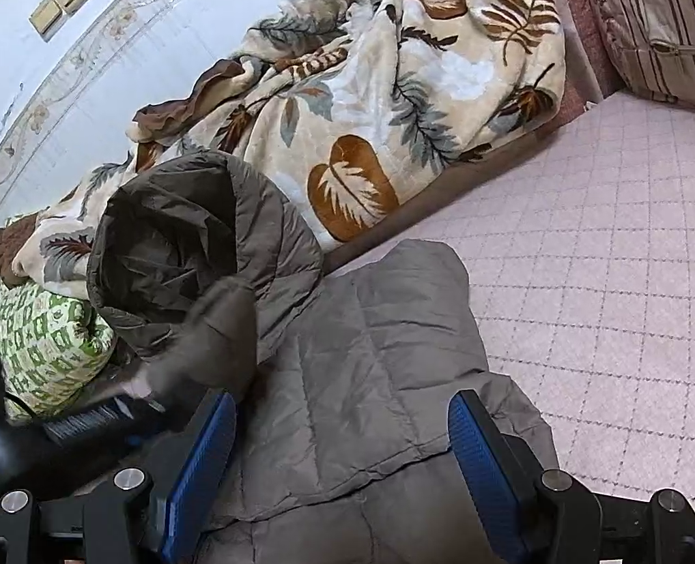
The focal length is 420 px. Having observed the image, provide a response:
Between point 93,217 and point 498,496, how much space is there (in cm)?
76.3

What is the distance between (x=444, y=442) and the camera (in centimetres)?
22.1

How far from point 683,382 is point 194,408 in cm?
29.7

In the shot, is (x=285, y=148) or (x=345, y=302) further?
(x=285, y=148)

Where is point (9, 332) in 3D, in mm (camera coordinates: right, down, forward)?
(-650, 96, 612)

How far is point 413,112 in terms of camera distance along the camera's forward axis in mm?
449

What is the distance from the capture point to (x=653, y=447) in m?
0.174

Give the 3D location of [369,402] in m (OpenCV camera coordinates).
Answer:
(0.014, 0.077, 0.261)

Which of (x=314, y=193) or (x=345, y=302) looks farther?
(x=314, y=193)

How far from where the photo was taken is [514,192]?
1.449 ft

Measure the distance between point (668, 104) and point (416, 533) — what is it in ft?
1.782

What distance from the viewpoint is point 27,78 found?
662mm

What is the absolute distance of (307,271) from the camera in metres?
0.464

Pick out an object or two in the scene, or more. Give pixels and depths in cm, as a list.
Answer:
- pink quilted seat (689, 293): 22.0 cm
- leaf-print blanket (403, 102): 45.2 cm
- green-patterned pillow (41, 348): 56.3 cm
- cuff (211, 341): 27.0 cm
- jacket (369, 429): 24.7 cm

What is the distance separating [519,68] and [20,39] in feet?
3.297

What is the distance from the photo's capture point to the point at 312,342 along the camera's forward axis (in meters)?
0.353

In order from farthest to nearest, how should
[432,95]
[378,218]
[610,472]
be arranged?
1. [378,218]
2. [432,95]
3. [610,472]

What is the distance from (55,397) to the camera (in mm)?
645
